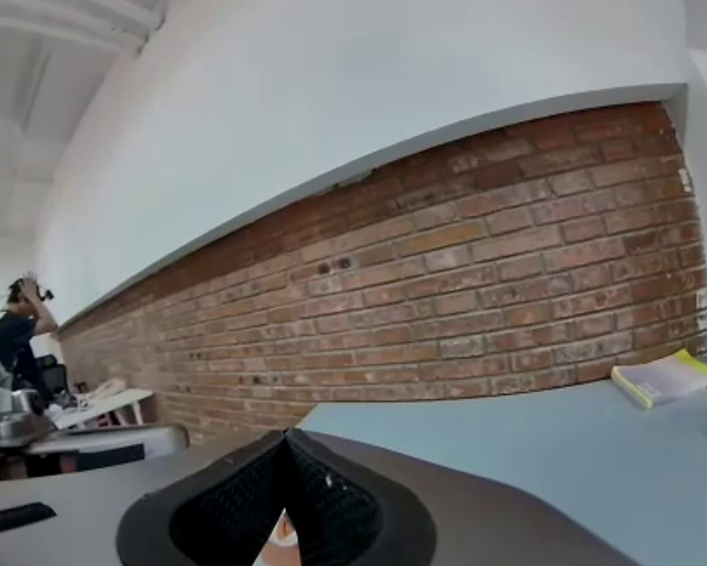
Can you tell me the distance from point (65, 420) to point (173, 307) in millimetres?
925

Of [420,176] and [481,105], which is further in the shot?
[420,176]

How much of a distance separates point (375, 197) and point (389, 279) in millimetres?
229

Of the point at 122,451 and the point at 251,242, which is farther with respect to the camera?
the point at 251,242

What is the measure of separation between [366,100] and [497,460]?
0.814m

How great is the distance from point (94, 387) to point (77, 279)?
1.240 metres

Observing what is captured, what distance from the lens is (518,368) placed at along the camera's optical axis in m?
0.641

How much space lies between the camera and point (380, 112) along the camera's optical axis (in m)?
0.584

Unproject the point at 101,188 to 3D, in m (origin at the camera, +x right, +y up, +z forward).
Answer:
(-1.453, 0.619, 1.086)

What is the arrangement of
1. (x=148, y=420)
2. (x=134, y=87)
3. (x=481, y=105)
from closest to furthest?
(x=481, y=105) → (x=134, y=87) → (x=148, y=420)

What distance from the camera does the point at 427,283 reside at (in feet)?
2.332

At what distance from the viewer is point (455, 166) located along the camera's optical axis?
2.187 feet

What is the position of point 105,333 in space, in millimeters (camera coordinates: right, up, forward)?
(-1892, -372, 1436)

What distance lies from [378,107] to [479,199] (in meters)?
0.328

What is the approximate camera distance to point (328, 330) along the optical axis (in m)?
0.812

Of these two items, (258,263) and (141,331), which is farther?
(141,331)

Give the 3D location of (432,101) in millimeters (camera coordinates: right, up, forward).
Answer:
(192, 399, 545)

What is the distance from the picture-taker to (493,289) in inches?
25.91

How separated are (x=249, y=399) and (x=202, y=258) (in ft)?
2.053

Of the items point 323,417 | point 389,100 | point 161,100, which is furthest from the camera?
point 161,100

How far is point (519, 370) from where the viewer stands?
64.0 cm

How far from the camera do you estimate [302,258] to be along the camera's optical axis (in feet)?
2.708

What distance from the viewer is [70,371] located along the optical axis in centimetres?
207.6
